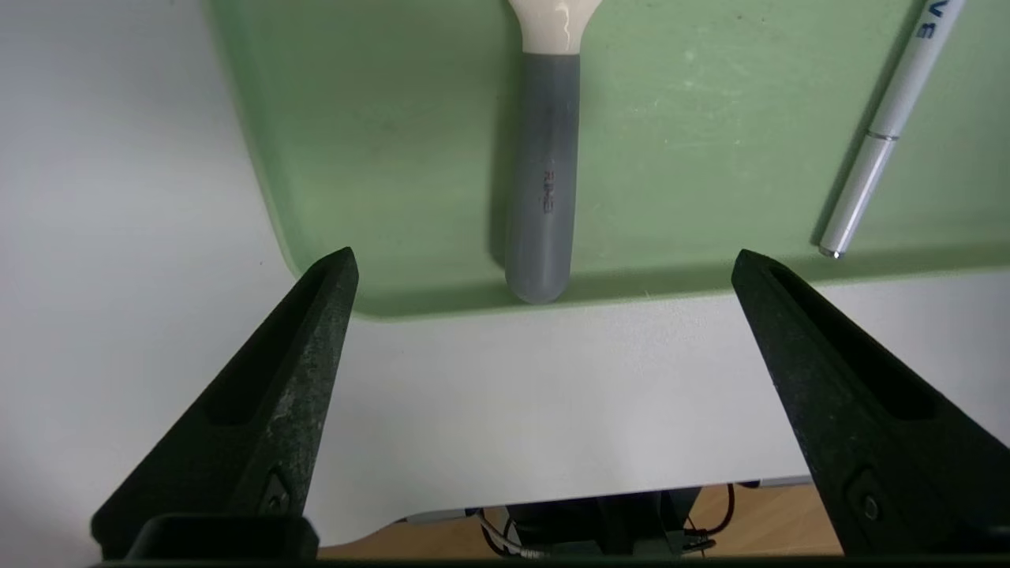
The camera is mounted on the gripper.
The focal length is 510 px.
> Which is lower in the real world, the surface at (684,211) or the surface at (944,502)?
The surface at (684,211).
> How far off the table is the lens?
Roughly 6.8 inches.
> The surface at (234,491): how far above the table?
Roughly 5.1 inches.
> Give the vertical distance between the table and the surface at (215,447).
Roughly 4.8 inches.
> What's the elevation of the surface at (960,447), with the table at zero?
Roughly 5.1 inches.
